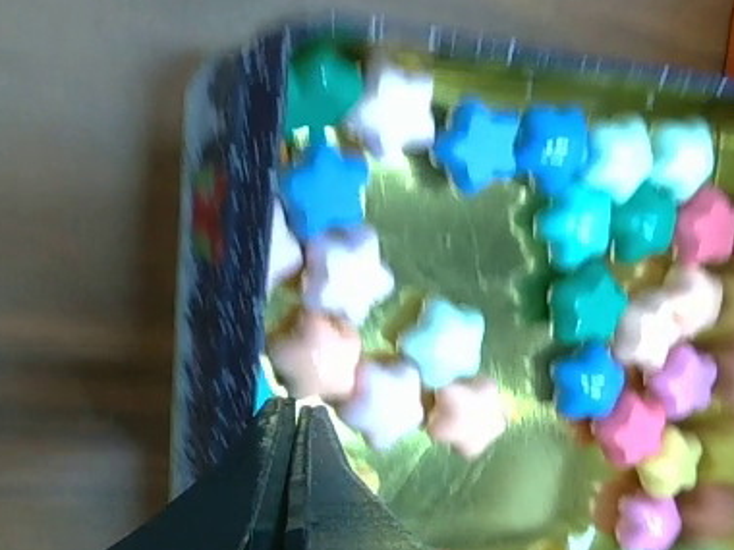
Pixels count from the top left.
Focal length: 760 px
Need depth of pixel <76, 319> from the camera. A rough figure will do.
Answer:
roughly 17 centimetres
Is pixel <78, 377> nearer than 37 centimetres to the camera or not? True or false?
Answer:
true
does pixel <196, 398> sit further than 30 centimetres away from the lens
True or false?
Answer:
false
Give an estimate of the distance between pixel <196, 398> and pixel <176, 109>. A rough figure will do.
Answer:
roughly 7 centimetres
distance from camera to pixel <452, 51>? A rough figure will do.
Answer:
roughly 16 centimetres
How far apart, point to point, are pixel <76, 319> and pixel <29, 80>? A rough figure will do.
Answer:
roughly 5 centimetres
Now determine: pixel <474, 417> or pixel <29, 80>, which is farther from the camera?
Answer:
pixel <474, 417>
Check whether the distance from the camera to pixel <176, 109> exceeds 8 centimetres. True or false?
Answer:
true
